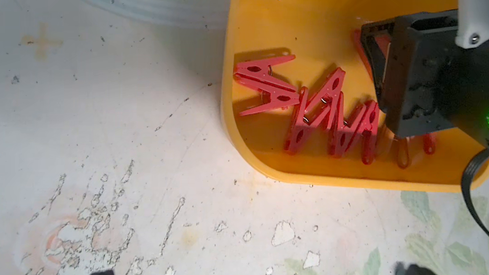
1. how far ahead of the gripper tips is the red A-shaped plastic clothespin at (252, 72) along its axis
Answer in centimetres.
17.3 cm
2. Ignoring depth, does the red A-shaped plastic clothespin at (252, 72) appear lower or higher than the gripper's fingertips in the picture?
higher
